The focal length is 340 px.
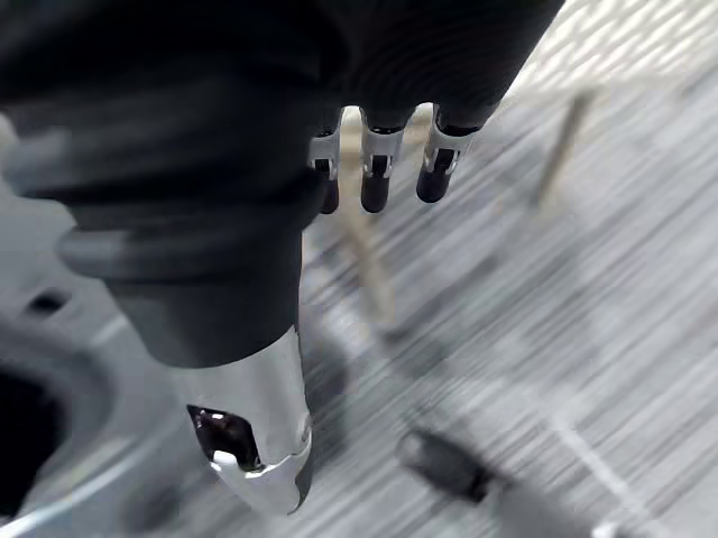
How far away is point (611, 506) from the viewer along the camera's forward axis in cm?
45.6

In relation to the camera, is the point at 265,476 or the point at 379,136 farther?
the point at 379,136

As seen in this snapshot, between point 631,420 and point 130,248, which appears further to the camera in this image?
point 631,420

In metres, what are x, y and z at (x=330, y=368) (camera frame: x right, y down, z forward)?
(-0.033, 0.154, 0.603)

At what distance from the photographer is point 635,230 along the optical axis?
0.564 m

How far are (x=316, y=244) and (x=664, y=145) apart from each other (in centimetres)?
66.3

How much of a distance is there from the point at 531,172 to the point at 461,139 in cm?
61.6

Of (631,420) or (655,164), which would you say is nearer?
(631,420)

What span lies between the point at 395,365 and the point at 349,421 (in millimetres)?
120

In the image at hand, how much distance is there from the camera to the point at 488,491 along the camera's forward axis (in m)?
0.491

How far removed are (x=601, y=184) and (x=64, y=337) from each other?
0.769 m

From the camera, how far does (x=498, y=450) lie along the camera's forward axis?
0.505 meters

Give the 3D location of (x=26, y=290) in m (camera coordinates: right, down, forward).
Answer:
(-0.168, 0.005, 0.176)

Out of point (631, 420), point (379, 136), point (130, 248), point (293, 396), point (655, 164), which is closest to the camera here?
point (130, 248)

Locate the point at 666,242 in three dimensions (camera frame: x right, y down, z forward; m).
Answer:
(0.516, -0.063, 0.546)

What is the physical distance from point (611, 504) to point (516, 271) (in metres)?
0.354

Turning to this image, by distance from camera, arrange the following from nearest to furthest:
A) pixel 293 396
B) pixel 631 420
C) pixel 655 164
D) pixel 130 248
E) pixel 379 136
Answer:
pixel 130 248
pixel 293 396
pixel 379 136
pixel 631 420
pixel 655 164

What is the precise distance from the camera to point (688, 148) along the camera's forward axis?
0.590m

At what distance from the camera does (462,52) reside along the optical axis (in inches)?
2.53

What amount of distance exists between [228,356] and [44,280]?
18.8 cm

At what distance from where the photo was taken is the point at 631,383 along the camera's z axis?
1.629ft

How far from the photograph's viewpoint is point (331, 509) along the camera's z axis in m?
0.527

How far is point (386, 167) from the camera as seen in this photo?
0.499 ft
